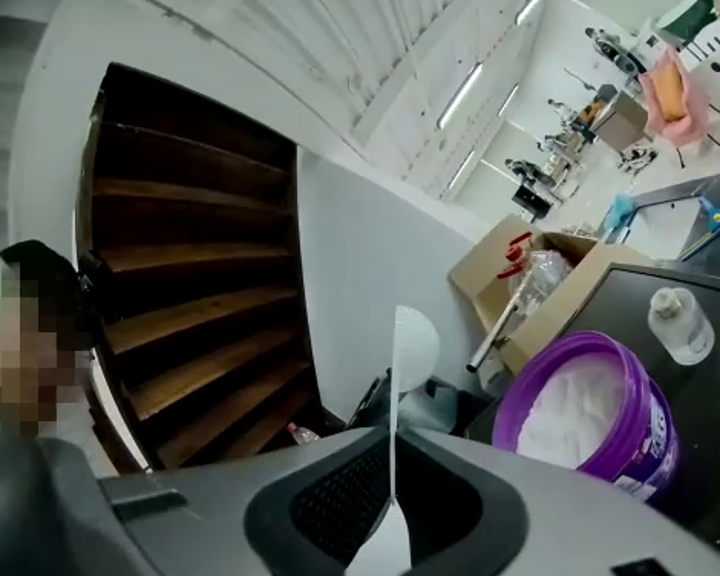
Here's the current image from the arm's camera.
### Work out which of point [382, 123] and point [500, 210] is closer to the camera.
point [382, 123]

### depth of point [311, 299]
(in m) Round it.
1.7 metres

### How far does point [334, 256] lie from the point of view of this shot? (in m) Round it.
1.6 metres

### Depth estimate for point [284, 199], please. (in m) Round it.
1.6 metres

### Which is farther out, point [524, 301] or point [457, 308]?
point [457, 308]

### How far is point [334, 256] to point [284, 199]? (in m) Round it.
0.5 metres

